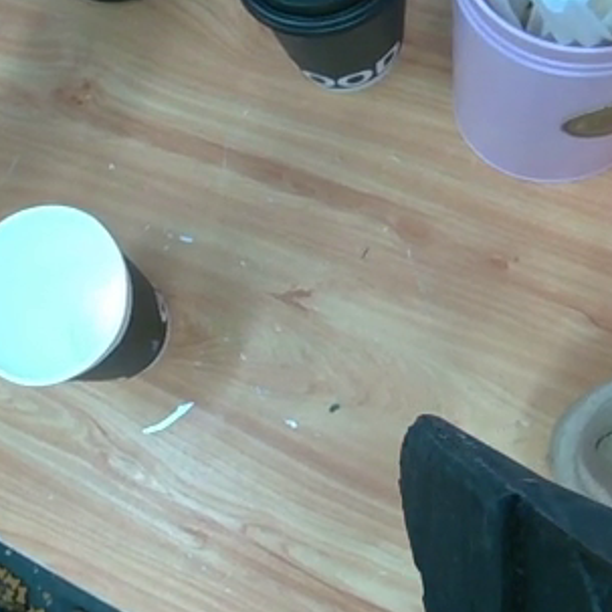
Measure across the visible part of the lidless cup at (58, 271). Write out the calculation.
Physical size ≈ 8.8 cm
Endpoints: (52, 204), (69, 381)
Apparent size = √((69 - 52)² + (381 - 204)²) = 178 px
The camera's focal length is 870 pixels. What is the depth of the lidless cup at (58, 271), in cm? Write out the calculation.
Depth = focal length · physical size / apparent size = 870 · 8.8 / 178 = 43.0 cm
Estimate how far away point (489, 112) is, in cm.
41.4
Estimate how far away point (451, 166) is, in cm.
47.9
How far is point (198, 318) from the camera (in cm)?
50.9
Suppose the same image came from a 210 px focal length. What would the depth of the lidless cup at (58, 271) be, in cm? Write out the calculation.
Depth = focal length · physical size / apparent size = 210 · 8.8 / 178 = 10.4 cm
